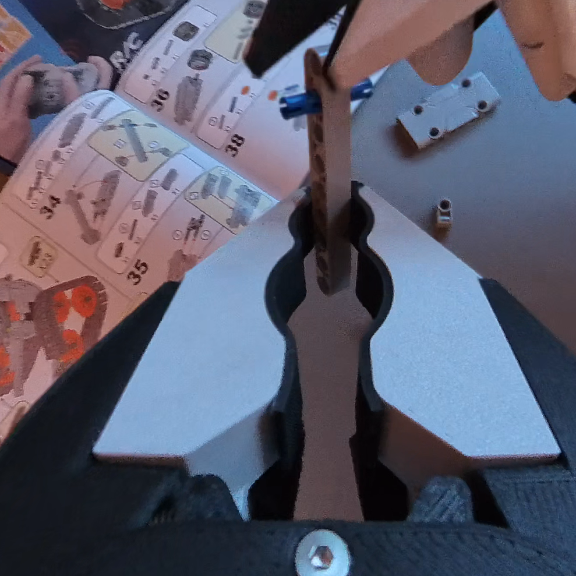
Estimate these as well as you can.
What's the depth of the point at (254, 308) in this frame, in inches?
3.6in
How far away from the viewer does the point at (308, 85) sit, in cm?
10.2cm
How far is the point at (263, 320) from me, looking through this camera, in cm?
8.8cm
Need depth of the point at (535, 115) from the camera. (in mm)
244mm
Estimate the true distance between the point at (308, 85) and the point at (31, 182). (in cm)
20.4cm
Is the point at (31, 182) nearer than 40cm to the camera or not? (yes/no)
yes
